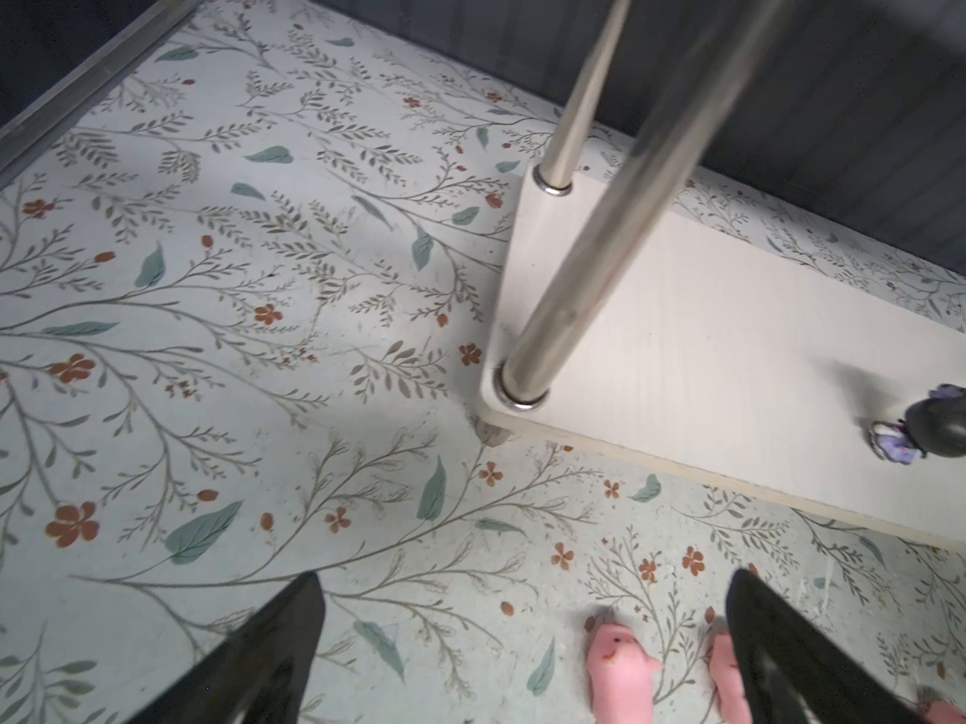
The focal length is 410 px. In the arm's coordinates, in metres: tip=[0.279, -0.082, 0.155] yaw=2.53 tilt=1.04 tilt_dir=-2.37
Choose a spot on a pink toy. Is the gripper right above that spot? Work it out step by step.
Pink toy: pixel (618, 665)
Spot straight below the gripper: (439, 615)
Gap right in the image: about 0.088 m
Gap up in the image: about -0.021 m
Image right, in the arm's axes = (cos(yaw), sin(yaw)) = (cos(2.53), sin(2.53)) = (-0.819, 0.574)
Image up, in the arm's axes = (-sin(yaw), cos(yaw)) = (-0.574, -0.819)
Move = gap right * image right + gap up * image up = 0.088 * (-0.819, 0.574) + (-0.021) * (-0.574, -0.819) = (-0.060, 0.068) m
Goal = tip + move = (0.279, -0.082) + (-0.060, 0.068) = (0.219, -0.014) m
Distance to move = sqrt((-0.060)^2 + 0.068^2) = 0.091 m
Lined up (within 0.02 m)? 0.091 >= 0.02, so no
